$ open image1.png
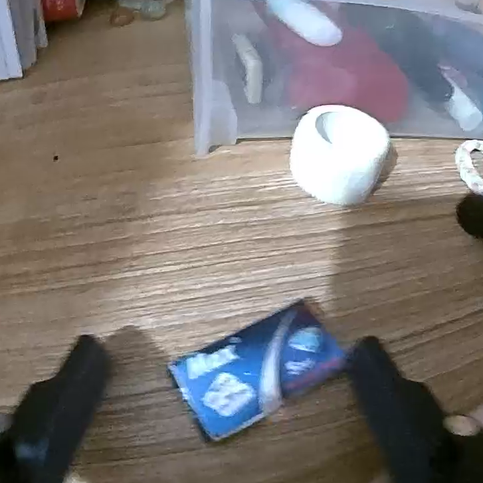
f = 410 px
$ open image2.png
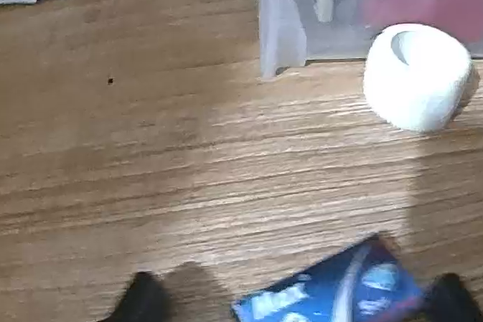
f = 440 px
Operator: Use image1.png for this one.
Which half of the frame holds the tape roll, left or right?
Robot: right
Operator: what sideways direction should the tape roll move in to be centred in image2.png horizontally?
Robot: left
